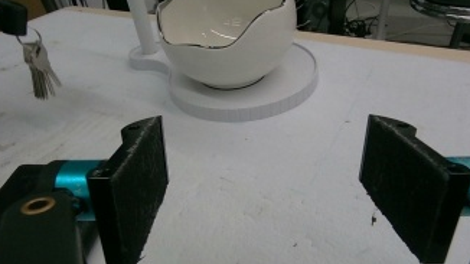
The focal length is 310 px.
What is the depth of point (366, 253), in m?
0.189
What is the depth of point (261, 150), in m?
0.267
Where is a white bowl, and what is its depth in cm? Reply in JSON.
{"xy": [227, 20], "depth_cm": 34.6}
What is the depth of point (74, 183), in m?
0.080
